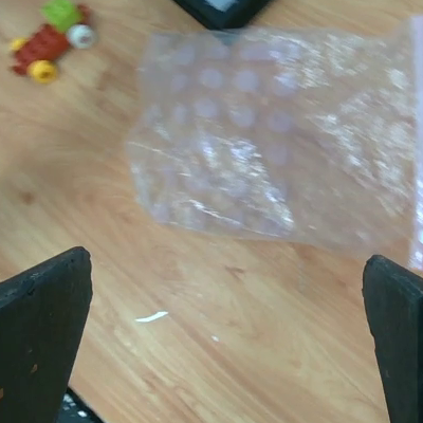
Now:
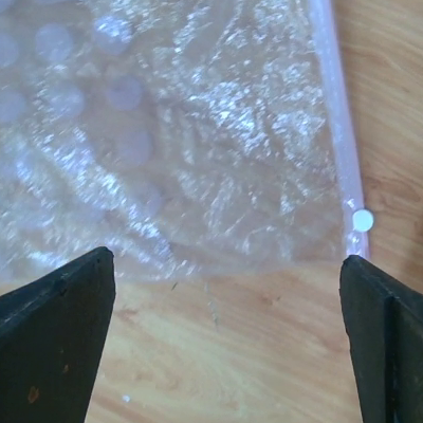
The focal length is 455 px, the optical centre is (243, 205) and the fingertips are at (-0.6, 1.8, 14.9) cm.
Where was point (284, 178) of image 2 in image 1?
[374, 196]
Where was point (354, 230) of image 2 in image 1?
[420, 243]
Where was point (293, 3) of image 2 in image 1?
[405, 86]
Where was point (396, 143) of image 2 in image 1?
out of view
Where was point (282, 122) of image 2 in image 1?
[381, 157]
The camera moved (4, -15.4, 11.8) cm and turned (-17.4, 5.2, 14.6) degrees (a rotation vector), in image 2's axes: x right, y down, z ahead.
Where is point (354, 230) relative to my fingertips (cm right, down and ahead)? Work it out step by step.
Match in image 1: (420, 243)
Lens distortion: small
Corrected for the turn = (420, 243) rotated by (17.4, -5.2, -14.6) degrees = (366, 64)
Disparity in y = 64 - 230 = -166 px
Pixels from centre = 64 - 205 = -141 px
Depth = (focal length × move down - pixels from centre × move ahead) / disparity = (455 × (-15.4) - (-141) × 11.8) / (-166) = (-7007 - (-1663.8)) / (-166) = -5343.2 / (-166) = 32.2 cm
Right of the camera = (x - centre x) × depth / focal length = (354 - 243) × 32.2 / 455 = 7.9 cm
Down from the camera = (y - centre y) × depth / focal length = (230 - 205) × 32.2 / 455 = 1.8 cm
From the fingertips = (right, down, depth) - fingertips = (7.9, 1.8, 32.2) - (-0.6, 1.8, 14.9) = (8.5, 0.0, 17.3) cm
If I closed now, would that point be between the fingertips? no
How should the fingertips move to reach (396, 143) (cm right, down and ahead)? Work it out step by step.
Match in image 1: out of view, so can't triangulate
Depth by eye ≈ 32.3 cm
Right of the camera = (x - centre x) × depth / focal length = (396 - 243) × 32.3 / 455 = 10.9 cm
Down from the camera = (y - centre y) × depth / focal length = (143 - 205) × 32.3 / 455 = -4.4 cm
From the fingertips = (right, down, depth) - fingertips = (10.9, -4.4, 32.3) - (-0.6, 1.8, 14.9) = (11.5, -6.2, 17.4) cm
If I closed now, would that point be between the fingertips? no
